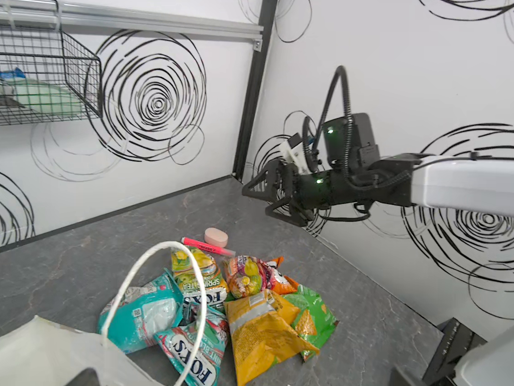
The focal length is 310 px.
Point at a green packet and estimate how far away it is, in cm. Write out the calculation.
Location: (316, 322)
Opposite edges: (293, 293), (327, 340)
Size in pixels = √((327 − 293)² + (340 − 293)²) = 58 px
Actual size ≈ 10.9 cm
Depth = focal length × actual size / size in pixels = 310 × 10.9 / 58 = 58.3 cm
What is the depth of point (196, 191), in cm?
92.3
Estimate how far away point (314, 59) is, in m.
0.786
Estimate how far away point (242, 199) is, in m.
0.934
